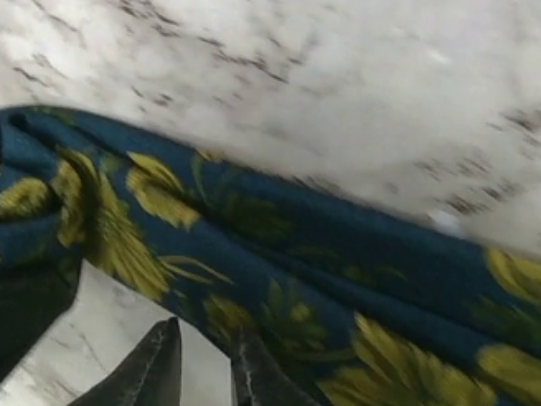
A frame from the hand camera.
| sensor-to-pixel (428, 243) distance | 12.2 cm |
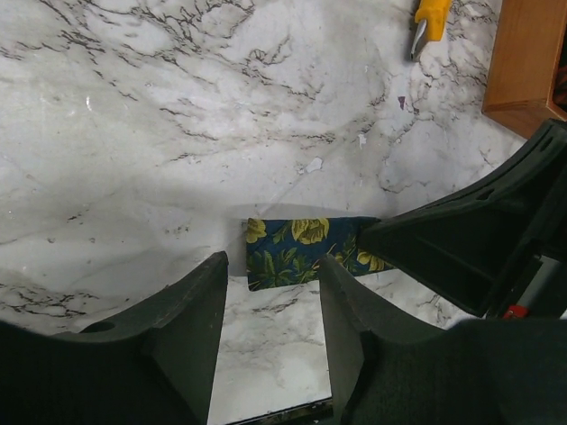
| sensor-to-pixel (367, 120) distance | 22.7 cm |
